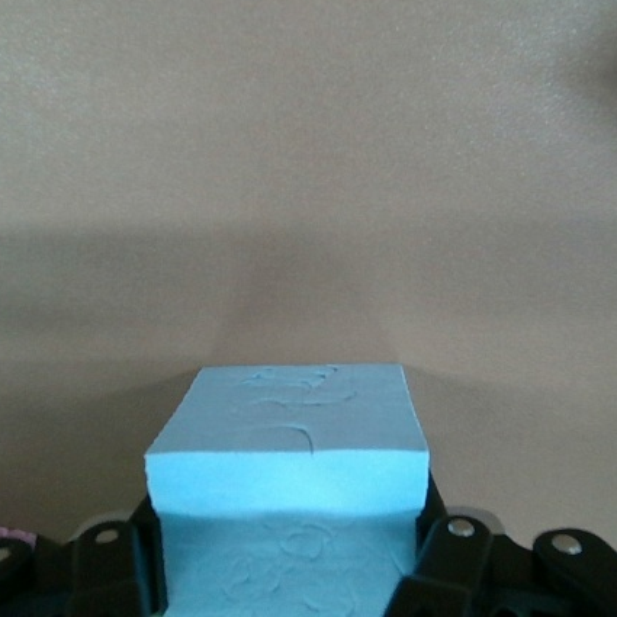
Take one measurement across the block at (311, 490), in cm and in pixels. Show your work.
Real span ≈ 5.8 cm
Opposite edges: (148, 490), (426, 490)
Span in pixels = 426 − 148 = 278 px
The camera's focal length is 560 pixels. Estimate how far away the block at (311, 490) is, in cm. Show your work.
Distance from the camera = focal length × real span / span in pixels = 560 × 5.8 / 278 = 11.7 cm
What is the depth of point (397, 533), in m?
0.12
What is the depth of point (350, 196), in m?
0.16
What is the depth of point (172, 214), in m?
0.17
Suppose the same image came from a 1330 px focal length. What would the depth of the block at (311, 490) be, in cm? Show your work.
Distance from the camera = focal length × real span / span in pixels = 1330 × 5.8 / 278 = 27.7 cm
